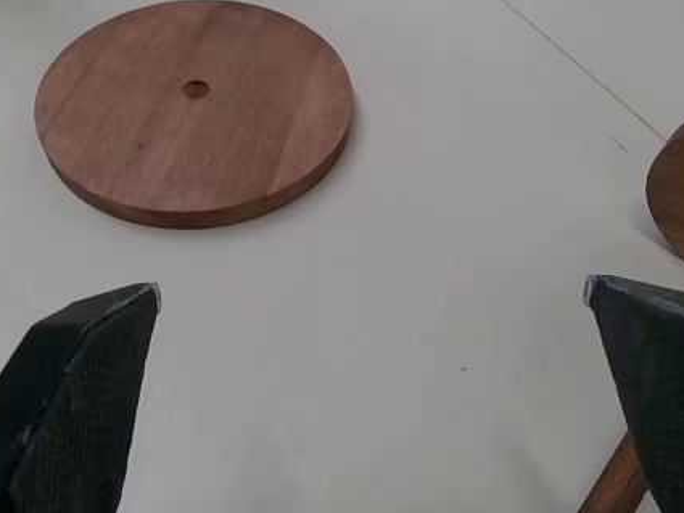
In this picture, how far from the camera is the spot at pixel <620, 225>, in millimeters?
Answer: 273 mm.
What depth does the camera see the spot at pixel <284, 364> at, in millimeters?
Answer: 224 mm.
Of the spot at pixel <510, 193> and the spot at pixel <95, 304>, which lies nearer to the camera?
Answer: The spot at pixel <95, 304>.
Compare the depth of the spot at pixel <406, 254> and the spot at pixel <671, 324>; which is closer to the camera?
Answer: The spot at pixel <671, 324>.
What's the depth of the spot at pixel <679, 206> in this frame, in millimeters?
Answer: 256 mm.
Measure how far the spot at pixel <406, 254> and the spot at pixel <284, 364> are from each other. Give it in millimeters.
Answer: 67 mm.
